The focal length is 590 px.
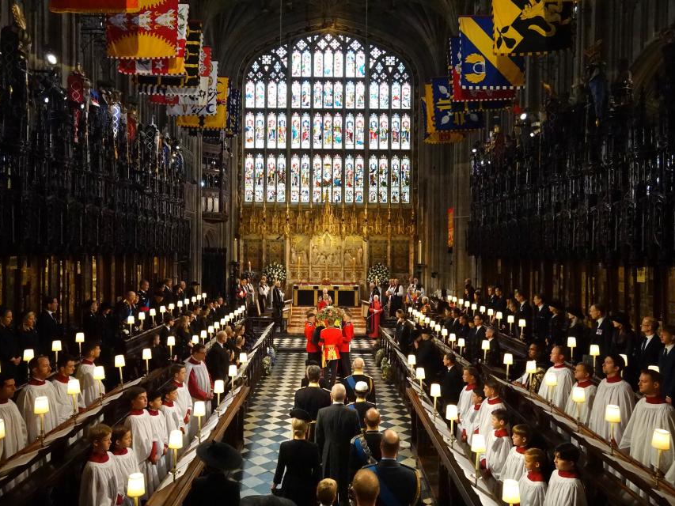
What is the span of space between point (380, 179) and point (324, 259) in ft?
19.2

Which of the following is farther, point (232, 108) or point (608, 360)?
point (232, 108)

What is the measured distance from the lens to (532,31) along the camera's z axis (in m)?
12.1

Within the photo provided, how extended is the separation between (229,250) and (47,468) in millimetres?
27475

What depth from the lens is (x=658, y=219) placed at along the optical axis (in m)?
10.0

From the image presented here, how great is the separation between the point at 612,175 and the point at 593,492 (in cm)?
815

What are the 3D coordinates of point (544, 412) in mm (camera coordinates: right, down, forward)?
(2721, 2094, 7774)

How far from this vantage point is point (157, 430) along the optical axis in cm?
688

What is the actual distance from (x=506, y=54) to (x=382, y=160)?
22.9 metres

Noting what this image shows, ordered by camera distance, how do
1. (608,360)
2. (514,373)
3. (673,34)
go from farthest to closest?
(514,373), (673,34), (608,360)

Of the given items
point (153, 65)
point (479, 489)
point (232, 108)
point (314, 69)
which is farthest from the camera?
point (314, 69)

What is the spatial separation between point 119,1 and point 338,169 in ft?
84.2

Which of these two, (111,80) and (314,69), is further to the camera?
(314,69)

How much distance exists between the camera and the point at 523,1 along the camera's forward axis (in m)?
12.2

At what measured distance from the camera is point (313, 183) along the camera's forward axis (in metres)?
34.8

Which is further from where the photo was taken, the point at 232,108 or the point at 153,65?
the point at 232,108

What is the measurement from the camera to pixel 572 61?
17544 mm

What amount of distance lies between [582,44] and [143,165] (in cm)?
1358

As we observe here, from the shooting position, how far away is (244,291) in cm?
2288

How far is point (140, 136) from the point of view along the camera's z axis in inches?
740

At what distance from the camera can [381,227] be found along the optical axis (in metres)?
34.2

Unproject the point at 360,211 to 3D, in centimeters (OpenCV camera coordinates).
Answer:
(133, -241, 3424)

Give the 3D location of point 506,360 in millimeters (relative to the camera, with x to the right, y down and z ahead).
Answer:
(2803, 1797, 9842)
